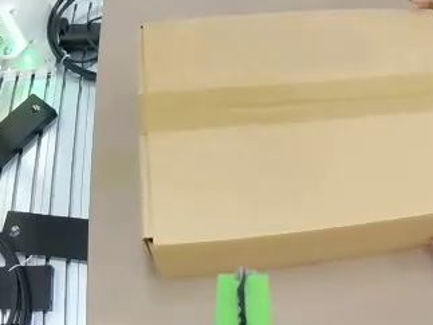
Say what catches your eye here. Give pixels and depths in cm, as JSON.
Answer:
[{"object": "box", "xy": [310, 138], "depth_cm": 42.3}]

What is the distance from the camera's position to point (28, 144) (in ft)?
2.351

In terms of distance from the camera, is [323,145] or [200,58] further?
[200,58]

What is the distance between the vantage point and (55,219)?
25.00 inches

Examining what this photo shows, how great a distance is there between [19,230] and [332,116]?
449 mm

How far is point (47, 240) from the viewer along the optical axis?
2.024ft

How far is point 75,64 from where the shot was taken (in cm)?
76.9

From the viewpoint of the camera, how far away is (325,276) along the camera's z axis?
461 millimetres

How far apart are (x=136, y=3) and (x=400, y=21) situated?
14.48 inches

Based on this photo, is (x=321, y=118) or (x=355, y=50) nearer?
(x=321, y=118)

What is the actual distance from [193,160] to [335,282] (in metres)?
0.191

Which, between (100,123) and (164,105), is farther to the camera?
(100,123)

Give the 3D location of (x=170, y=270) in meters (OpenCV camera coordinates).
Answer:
(-0.042, 0.099, 0.431)

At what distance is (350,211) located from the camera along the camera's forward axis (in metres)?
0.385

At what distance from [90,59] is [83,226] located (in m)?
0.298

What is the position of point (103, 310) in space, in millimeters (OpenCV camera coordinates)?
(-110, 144, 443)

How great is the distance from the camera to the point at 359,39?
1.603 feet

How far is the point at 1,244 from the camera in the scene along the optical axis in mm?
597
